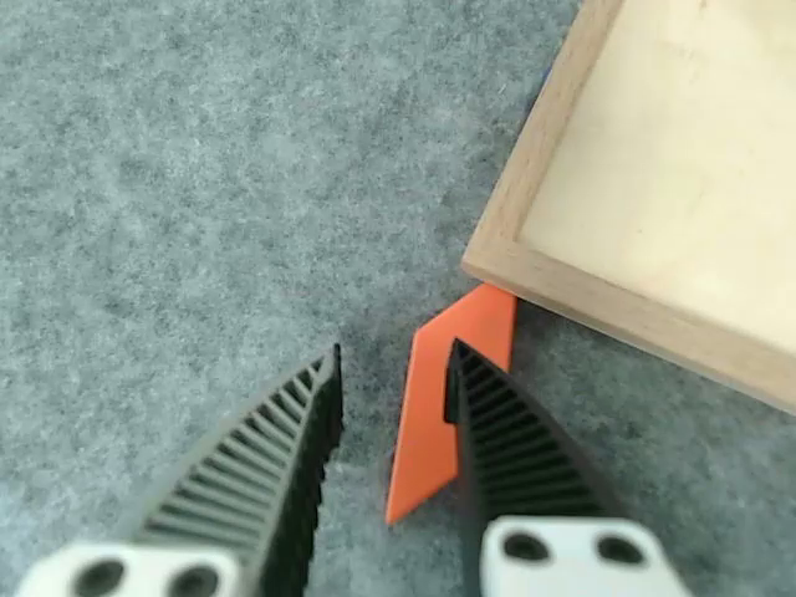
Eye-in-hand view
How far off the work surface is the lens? roughly 155 mm
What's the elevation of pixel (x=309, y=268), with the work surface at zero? roughly 0 mm
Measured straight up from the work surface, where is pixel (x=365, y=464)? roughly 0 mm
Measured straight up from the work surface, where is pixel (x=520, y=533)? roughly 74 mm
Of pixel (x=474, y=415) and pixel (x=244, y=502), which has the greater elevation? pixel (x=244, y=502)
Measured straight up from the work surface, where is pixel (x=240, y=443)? roughly 56 mm
